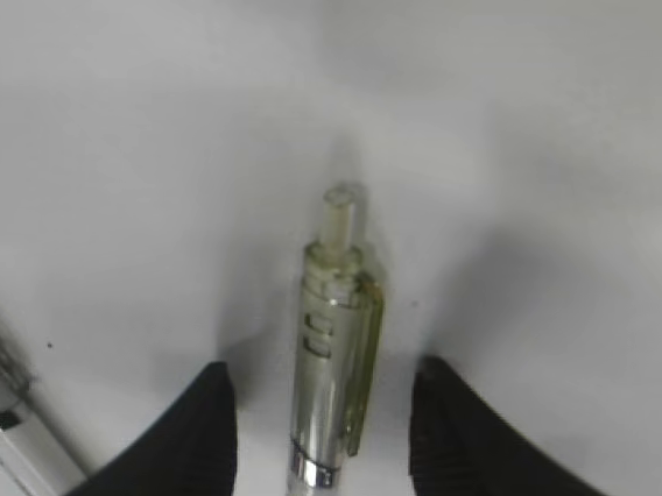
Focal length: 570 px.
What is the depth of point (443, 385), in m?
0.103
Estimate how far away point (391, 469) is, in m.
0.131
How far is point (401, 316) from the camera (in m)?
0.113
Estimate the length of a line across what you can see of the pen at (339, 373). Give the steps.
Physical size: about 1.5 cm
Endpoints: (296, 370), (371, 376)
Apparent size = sqrt((371 - 296)^2 + (376 - 370)^2) = 75 px
